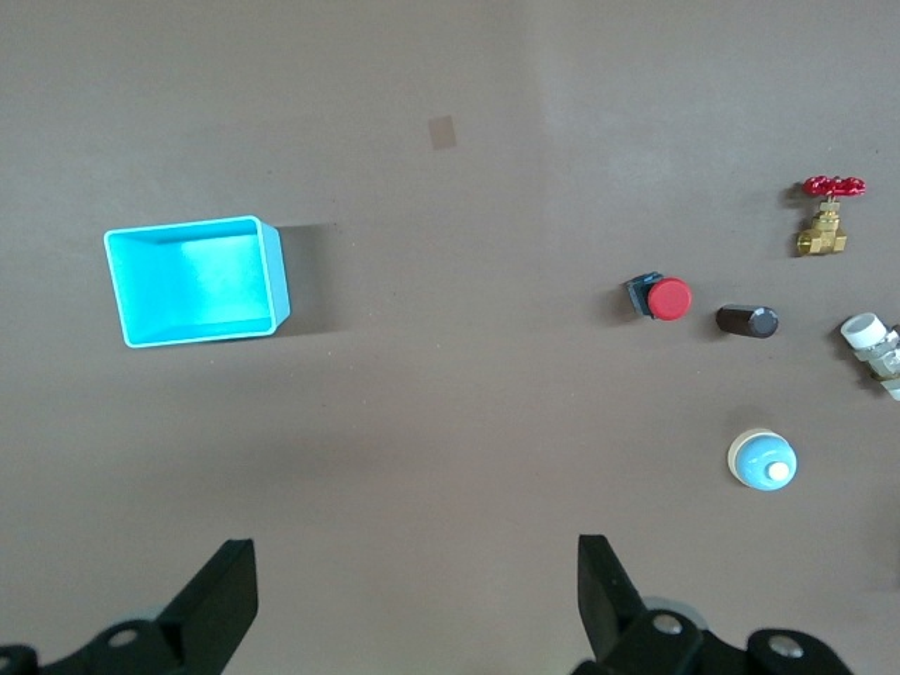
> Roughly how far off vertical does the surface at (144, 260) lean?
~8 deg.
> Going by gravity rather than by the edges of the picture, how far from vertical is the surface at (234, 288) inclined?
~90 deg.
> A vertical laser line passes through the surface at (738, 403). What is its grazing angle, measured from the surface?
~90 deg.
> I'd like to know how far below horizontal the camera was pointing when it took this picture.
~81 deg.
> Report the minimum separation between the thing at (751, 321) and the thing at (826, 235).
~7.8 centimetres.
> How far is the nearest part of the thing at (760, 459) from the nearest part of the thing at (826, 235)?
~18.2 centimetres.
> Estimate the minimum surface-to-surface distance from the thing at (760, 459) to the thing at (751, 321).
~11.1 centimetres.
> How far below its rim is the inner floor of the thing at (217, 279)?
~7.0 centimetres.
